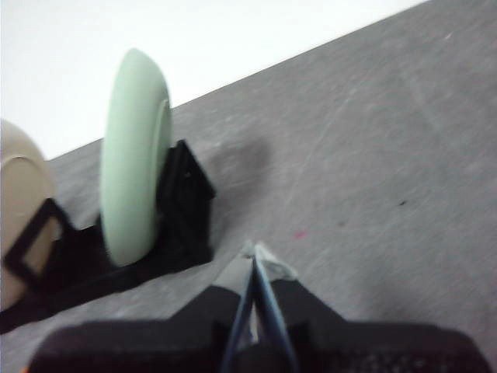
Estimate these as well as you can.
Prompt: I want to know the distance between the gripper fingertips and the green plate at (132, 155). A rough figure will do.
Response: Approximately 15 centimeters.

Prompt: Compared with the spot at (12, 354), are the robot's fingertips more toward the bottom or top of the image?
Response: Top.

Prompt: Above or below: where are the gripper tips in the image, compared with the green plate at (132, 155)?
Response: Below.

